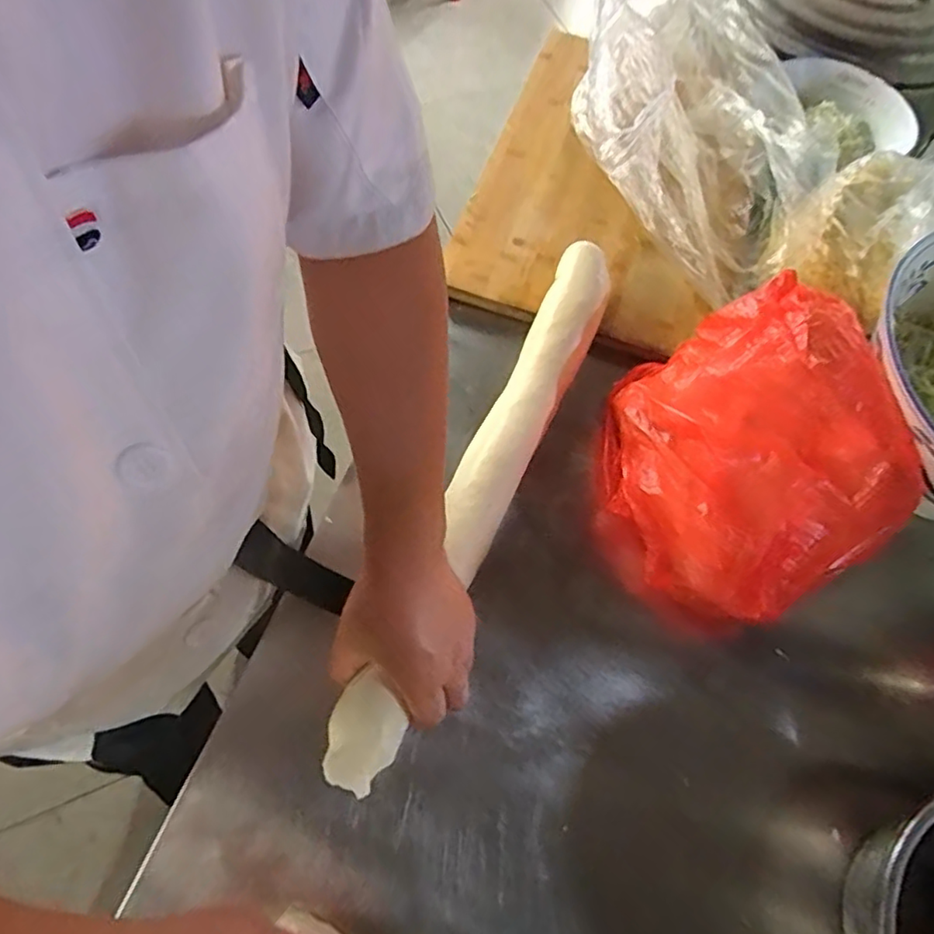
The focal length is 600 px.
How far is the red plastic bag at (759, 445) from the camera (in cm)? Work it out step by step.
Opposite edges: (610, 559), (884, 372)
Actual size ≈ 27.8 cm
Apparent size = √((884 - 610)² + (559 - 372)²) = 332 px
Distance from the camera = focal length × actual size / apparent size = 600 × 27.8 / 332 = 50.2 cm
